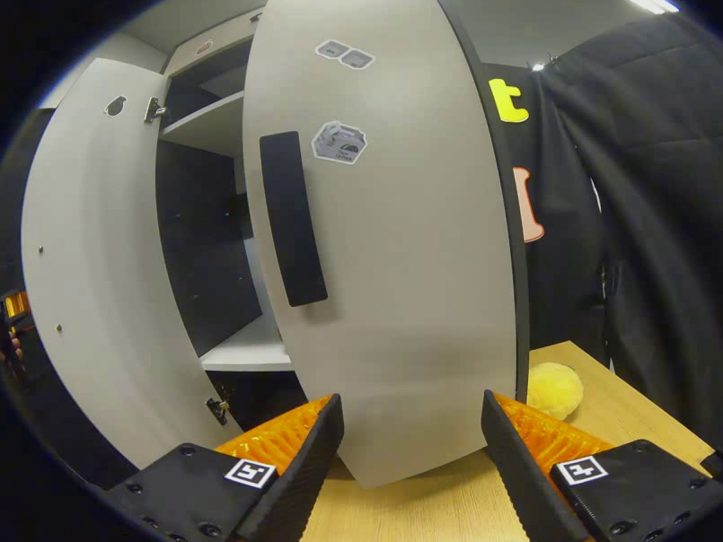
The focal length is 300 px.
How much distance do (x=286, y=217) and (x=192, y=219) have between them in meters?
0.40

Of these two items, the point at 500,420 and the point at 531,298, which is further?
the point at 531,298

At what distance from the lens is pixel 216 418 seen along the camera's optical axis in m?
0.39

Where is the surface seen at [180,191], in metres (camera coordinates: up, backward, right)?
(0.173, -0.454, -0.361)

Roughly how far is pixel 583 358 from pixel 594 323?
27.0 cm

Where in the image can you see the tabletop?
(409, 534)

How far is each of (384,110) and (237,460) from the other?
0.30 m

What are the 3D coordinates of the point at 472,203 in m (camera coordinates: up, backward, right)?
(0.076, -0.254, 0.106)

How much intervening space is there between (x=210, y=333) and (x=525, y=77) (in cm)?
153.7

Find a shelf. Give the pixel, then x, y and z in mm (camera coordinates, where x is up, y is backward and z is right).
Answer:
[243, 356], at (-145, -397, -187)

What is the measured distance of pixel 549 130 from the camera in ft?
2.68

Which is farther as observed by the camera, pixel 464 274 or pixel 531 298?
pixel 531 298

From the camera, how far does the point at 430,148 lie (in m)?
0.24

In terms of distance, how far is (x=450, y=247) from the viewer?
0.856 feet

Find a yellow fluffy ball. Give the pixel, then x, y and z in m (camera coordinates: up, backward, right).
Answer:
(554, 389), at (-0.258, -0.402, 0.354)

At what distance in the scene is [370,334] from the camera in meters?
0.27

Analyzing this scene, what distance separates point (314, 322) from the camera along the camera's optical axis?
0.26 metres

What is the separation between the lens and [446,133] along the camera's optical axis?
0.24m

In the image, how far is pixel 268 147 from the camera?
211 millimetres

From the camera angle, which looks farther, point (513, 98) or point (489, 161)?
point (513, 98)
